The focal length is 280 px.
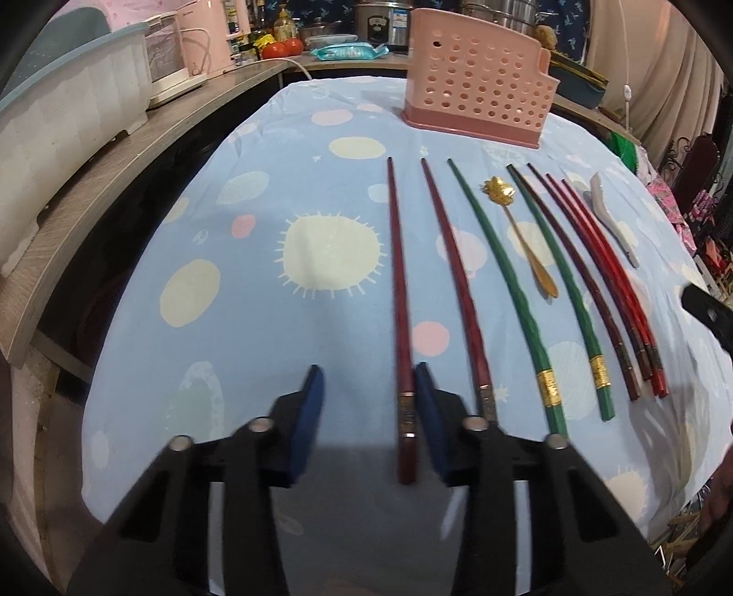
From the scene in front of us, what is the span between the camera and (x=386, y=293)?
15.2cm

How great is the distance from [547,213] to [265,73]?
20.84 inches

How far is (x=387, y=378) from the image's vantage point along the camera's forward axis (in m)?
0.126

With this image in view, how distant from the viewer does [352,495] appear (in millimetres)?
96

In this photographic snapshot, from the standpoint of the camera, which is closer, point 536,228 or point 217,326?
point 217,326

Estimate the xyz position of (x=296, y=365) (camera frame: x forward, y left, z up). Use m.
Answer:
(0.129, 0.034, -0.032)

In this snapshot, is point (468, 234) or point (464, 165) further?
point (464, 165)

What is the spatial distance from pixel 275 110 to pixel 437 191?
27.6cm

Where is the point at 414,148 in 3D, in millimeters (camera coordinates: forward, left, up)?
(246, -46, 146)

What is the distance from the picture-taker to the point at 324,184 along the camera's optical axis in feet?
0.677

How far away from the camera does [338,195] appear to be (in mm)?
199

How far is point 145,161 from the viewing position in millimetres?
198

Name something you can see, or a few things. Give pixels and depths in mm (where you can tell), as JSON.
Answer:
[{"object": "gold spoon", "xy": [543, 277], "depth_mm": 157}, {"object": "pink perforated utensil holder", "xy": [477, 78], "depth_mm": 218}, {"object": "wooden shelf", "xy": [115, 151]}, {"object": "dish rack", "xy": [60, 92]}]

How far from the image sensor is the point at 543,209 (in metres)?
0.201

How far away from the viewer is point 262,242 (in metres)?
0.171

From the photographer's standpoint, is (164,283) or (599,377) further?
(164,283)

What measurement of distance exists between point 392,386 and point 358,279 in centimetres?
6.2

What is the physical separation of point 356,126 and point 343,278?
21.2 cm
